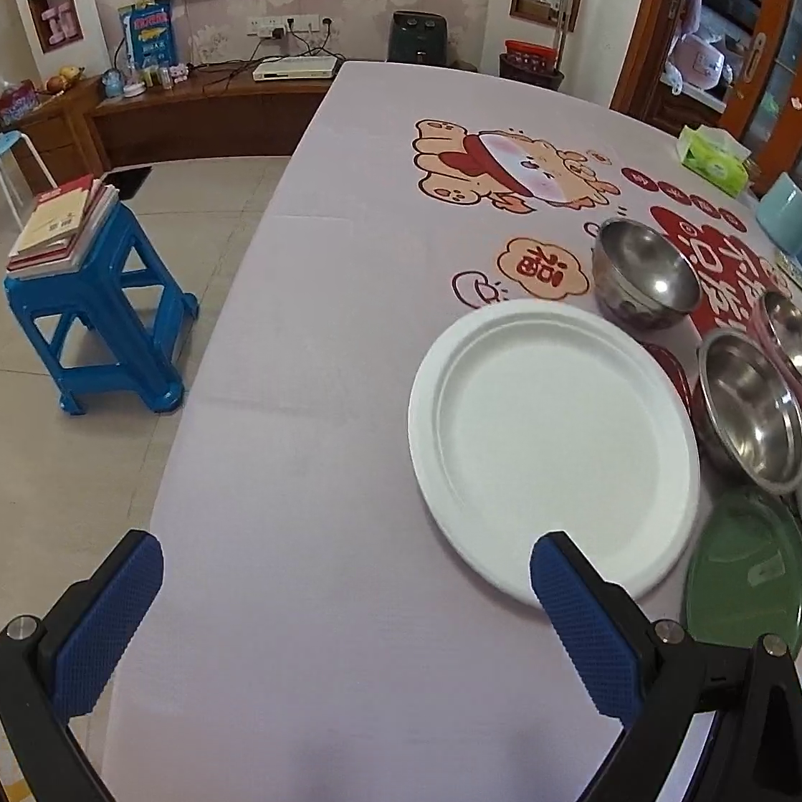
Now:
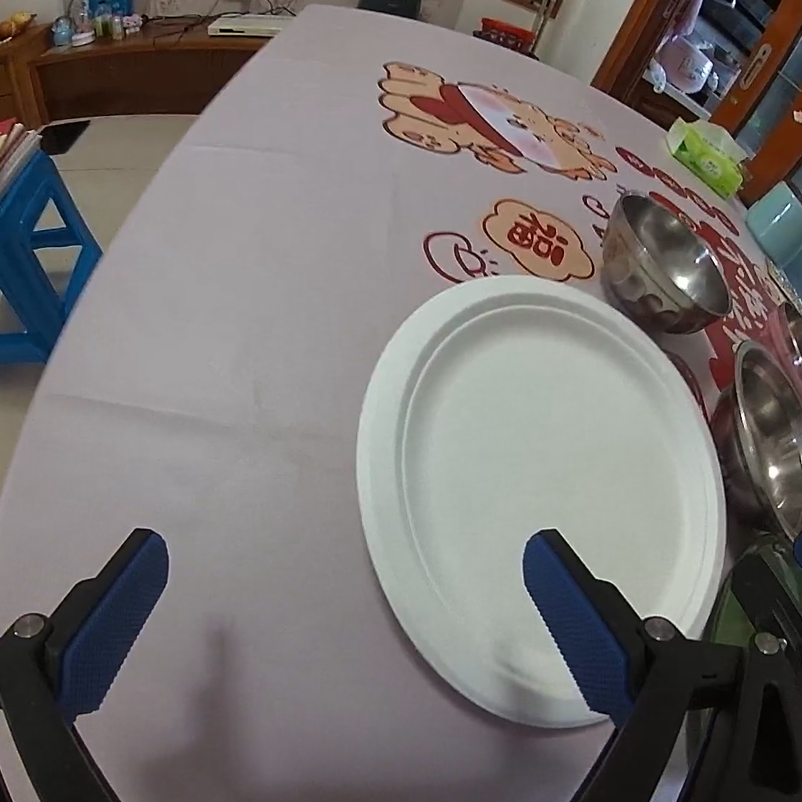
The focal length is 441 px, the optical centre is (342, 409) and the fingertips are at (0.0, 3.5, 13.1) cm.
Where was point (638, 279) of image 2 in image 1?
[615, 291]
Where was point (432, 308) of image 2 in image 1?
[453, 330]
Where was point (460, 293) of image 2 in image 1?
[475, 317]
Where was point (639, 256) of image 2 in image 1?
[612, 273]
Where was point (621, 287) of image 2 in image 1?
[606, 298]
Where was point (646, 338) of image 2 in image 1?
[624, 335]
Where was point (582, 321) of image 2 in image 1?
[572, 329]
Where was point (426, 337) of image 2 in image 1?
[447, 353]
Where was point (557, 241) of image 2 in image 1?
[558, 266]
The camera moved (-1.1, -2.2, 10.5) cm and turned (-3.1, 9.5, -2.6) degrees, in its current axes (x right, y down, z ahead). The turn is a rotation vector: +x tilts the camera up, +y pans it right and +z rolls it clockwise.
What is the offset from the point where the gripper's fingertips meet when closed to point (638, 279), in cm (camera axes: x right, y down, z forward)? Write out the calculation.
In image 1: (615, 291)
Lens distortion: significant, but it mostly cancels in the depth
Without the rotation = (615, 291) rotated by (3.1, -9.5, 2.6) degrees = (531, 286)
Disparity in x = 531 - 638 = -107 px
Pixels from centre = 531 - 342 = 189 px
Depth = (focal length * move right - pixels from centre * move ahead) / disparity = (441 * (-1.1) - 189 * 10.5) / (-107) = (-485.1 - 1984.5) / (-107) = -2469.6 / (-107) = 23.1 cm
Right of the camera ~ 19.3 cm
Down from the camera ~ -8.4 cm
From the fingertips = (right, down, depth) - fingertips = (19.3, -8.4, 23.1) - (0.0, 3.5, 13.1) = (19.3, -11.9, 10.0) cm
Would closing now pinch that exact spot? no
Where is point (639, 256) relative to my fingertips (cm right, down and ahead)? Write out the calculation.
In image 1: (612, 273)
Lens distortion: significant, but it mostly cancels in the depth
Without the rotation = (612, 273) rotated by (3.1, -9.5, 2.6) degrees = (529, 269)
Disparity in x = 529 - 639 = -110 px
Pixels from centre = 529 - 342 = 187 px
Depth = (focal length * move right - pixels from centre * move ahead) / disparity = (441 * (-1.1) - 187 * 10.5) / (-110) = (-485.1 - 1963.5) / (-110) = -2448.6 / (-110) = 22.3 cm
Right of the camera ~ 19.1 cm
Down from the camera ~ -9.8 cm
From the fingertips = (right, down, depth) - fingertips = (19.1, -9.8, 22.3) - (0.0, 3.5, 13.1) = (19.1, -13.3, 9.2) cm
Would closing now pinch that exact spot? no
